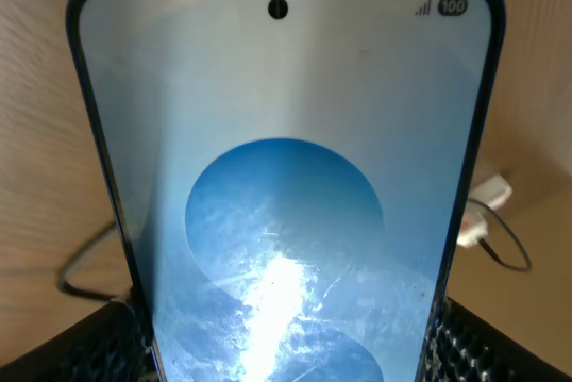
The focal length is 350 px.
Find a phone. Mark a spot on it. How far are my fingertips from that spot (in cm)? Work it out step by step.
Where the fingertips would meet: at (288, 313), depth ≈ 9.5 cm
Phone: at (287, 111), depth ≈ 6.7 cm
Ahead = object depth − fingertip depth = 6.7 − 9.5 = -2.8 cm
Right of the fingertips ≈ 0.0 cm
Down from the fingertips ≈ -4.9 cm
Distance = √(ahead² + right² + down²) = √((-2.8)² + 0.0² + (-4.9)²) = 5.6 cm
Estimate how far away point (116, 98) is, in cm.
6.7
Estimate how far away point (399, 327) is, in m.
0.086
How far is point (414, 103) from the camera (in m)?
0.066
